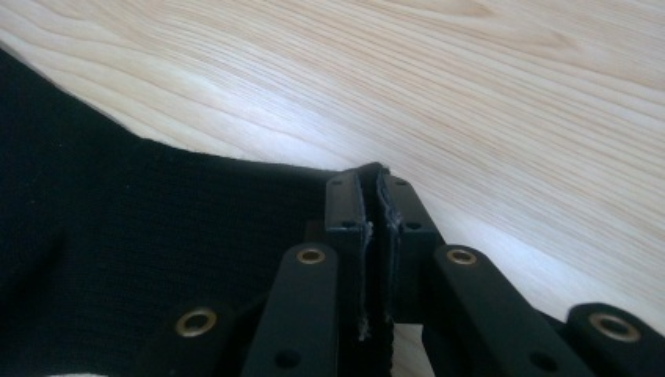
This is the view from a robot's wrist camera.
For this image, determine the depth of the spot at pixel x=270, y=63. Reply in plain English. Looking through the camera, the spot at pixel x=270, y=63 is about 143 millimetres away.
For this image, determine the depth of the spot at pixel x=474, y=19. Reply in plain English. Looking through the camera, the spot at pixel x=474, y=19 is about 152 millimetres away.
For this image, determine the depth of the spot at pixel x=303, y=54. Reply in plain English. Looking through the camera, the spot at pixel x=303, y=54 is about 145 millimetres away.
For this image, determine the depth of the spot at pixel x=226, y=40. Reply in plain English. Looking through the camera, the spot at pixel x=226, y=40 is about 148 millimetres away.
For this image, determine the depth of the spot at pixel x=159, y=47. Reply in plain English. Looking through the camera, the spot at pixel x=159, y=47 is about 147 millimetres away.
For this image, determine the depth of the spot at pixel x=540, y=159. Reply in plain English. Looking through the camera, the spot at pixel x=540, y=159 is about 126 millimetres away.
